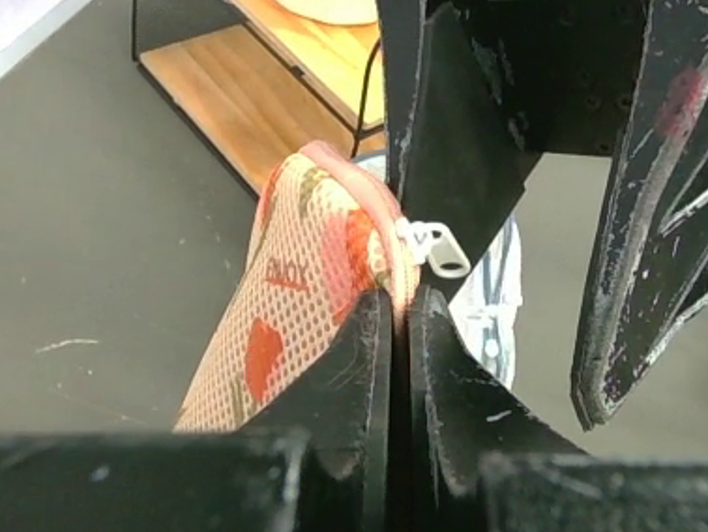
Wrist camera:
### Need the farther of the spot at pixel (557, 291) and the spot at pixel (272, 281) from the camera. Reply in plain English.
Between the spot at pixel (557, 291) and the spot at pixel (272, 281), the one lying at greater depth is the spot at pixel (557, 291).

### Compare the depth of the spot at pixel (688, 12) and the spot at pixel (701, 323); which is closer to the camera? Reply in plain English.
Comparing the spot at pixel (688, 12) with the spot at pixel (701, 323), the nearer to the camera is the spot at pixel (688, 12).

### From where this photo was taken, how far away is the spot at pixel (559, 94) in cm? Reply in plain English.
From where the picture was taken, the spot at pixel (559, 94) is about 18.7 centimetres away.

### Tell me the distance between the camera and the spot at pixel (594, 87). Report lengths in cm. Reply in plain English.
The depth at the spot at pixel (594, 87) is 17.9 centimetres.

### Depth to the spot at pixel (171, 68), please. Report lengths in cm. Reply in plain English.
The depth of the spot at pixel (171, 68) is 70.9 centimetres.

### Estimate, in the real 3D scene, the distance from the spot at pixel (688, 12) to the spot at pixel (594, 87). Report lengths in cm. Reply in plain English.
The estimated distance from the spot at pixel (594, 87) to the spot at pixel (688, 12) is 6.0 centimetres.

